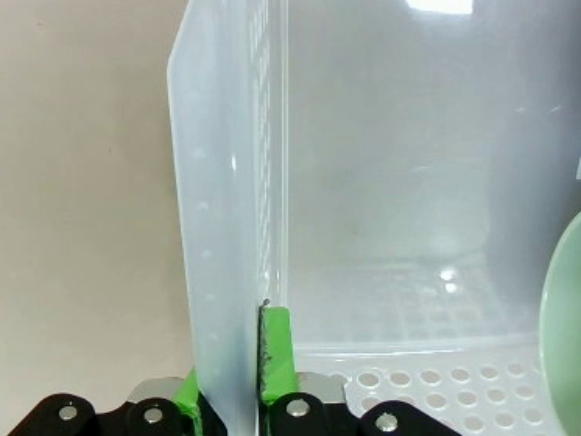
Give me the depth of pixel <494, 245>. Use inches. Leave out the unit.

8.7

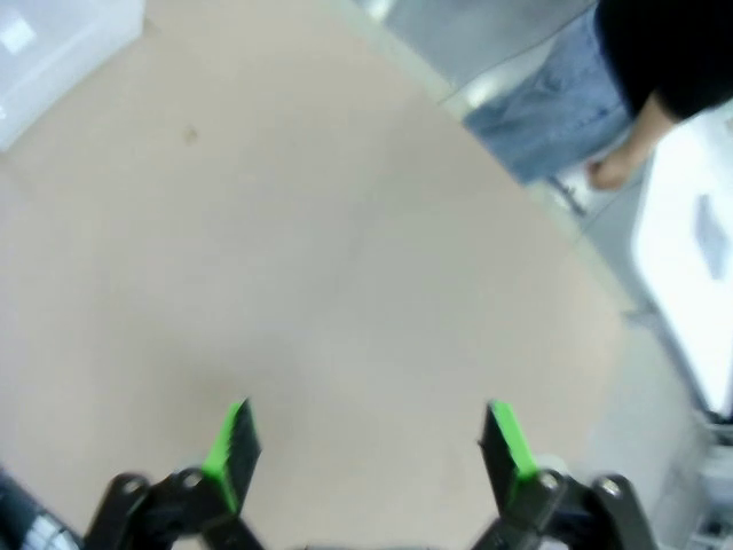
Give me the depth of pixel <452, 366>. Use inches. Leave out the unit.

16.3

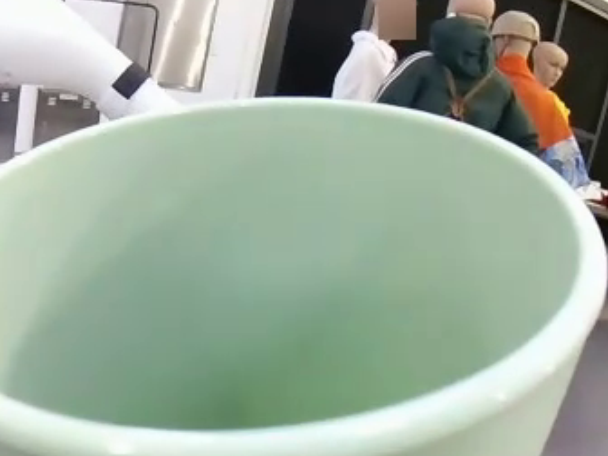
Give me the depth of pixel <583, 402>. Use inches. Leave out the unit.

121.7

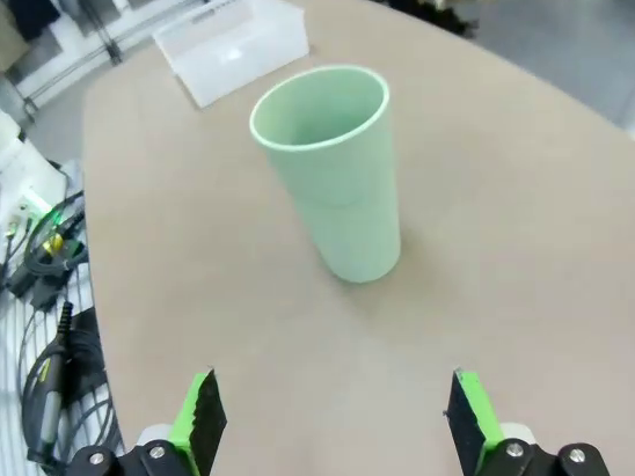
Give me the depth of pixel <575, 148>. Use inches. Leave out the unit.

14.9

